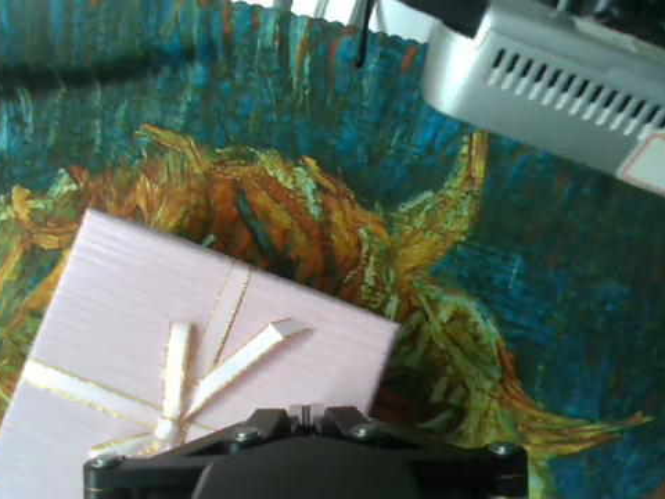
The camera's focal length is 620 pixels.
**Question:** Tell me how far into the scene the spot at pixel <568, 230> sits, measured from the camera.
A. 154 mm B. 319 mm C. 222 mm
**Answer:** B

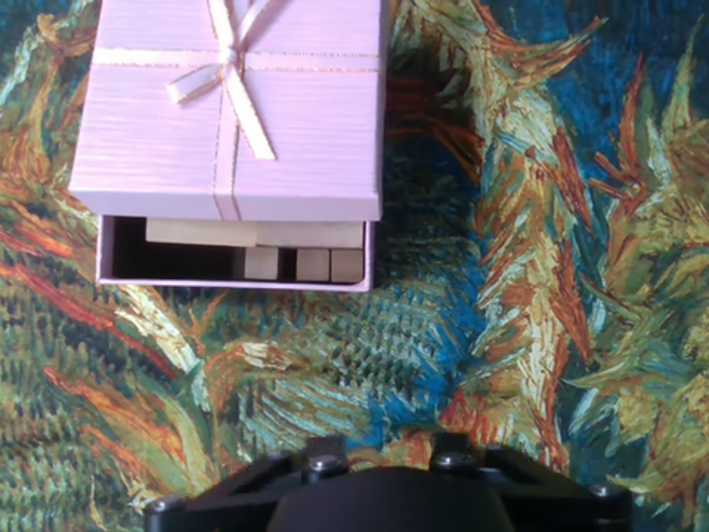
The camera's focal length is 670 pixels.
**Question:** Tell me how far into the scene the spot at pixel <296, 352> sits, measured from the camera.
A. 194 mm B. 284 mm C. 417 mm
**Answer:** C

